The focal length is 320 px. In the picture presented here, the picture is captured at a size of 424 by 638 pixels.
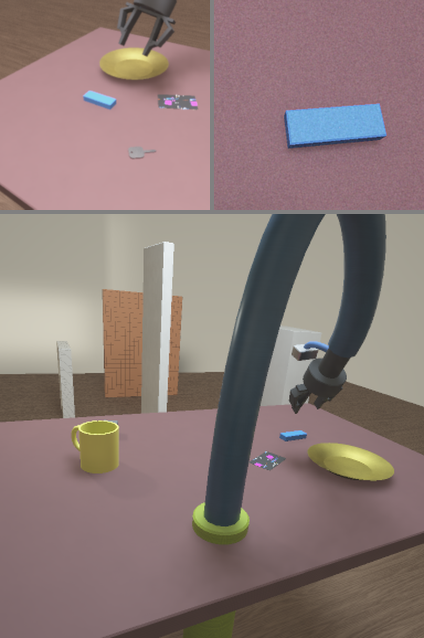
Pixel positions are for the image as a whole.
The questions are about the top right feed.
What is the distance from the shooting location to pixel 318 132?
0.752 feet

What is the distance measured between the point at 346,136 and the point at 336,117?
1.5 centimetres

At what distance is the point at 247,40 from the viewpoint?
259 mm

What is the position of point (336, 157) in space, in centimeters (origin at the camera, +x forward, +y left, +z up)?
(24.2, -1.3, -4.0)

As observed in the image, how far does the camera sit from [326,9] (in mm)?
287

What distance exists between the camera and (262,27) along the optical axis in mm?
266

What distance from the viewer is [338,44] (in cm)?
27.7

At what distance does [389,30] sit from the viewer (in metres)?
0.29

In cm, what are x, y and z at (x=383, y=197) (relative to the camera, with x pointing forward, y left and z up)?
(23.9, -4.8, -6.9)

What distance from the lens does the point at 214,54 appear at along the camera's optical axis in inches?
9.76

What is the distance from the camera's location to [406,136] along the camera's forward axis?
0.857 ft

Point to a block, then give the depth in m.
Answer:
(333, 125), 0.234 m
